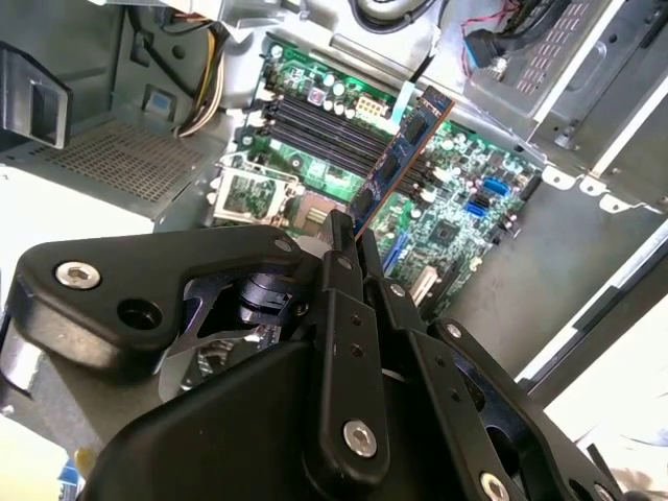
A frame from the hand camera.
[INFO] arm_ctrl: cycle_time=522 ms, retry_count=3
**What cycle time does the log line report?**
522 ms

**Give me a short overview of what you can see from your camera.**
My black gripper is in the foreground, pinching a memory module over an open metal computer case. Inside the case there is a green motherboard with black memory slots, a processor socket and some blue connectors. Cables run along the case near the top of the view.

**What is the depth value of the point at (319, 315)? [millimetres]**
95

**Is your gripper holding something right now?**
Yes, it is.

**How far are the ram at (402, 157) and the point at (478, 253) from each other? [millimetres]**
254

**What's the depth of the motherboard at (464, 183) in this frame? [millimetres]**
348

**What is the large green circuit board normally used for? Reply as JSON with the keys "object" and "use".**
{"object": "motherboard", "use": "connecting a computer's components so they can work together"}

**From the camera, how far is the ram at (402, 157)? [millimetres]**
154

